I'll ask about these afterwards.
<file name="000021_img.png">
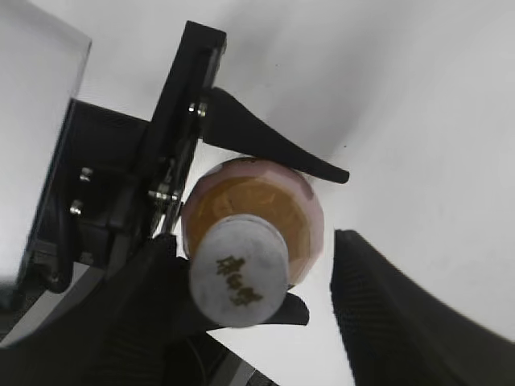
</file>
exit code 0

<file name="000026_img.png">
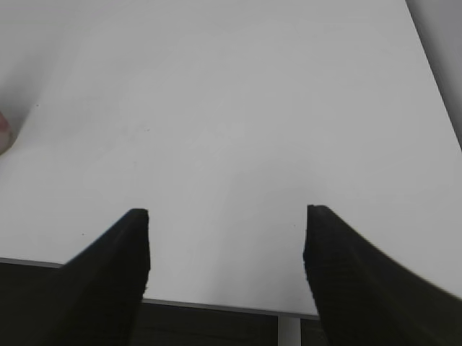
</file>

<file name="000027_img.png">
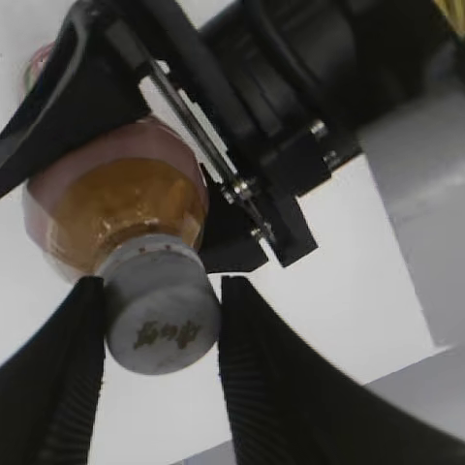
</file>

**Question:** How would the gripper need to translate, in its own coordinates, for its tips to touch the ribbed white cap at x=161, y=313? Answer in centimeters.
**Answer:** 0.1 cm left; 1.1 cm up; 1.4 cm back

